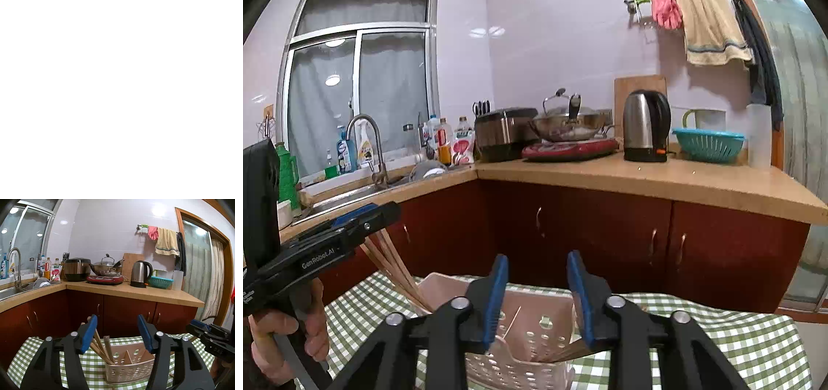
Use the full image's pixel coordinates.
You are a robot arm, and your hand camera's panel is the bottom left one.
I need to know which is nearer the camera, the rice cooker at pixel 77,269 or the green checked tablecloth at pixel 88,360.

The green checked tablecloth.

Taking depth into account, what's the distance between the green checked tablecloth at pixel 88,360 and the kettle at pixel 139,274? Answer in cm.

Around 70.1 cm, point to point.

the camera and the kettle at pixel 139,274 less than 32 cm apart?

No.

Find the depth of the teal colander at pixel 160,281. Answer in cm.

About 77.9 cm.

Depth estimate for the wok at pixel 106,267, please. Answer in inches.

Roughly 29.8 in from the viewpoint.

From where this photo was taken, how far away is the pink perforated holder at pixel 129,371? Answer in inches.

I'd estimate 6.0 in.

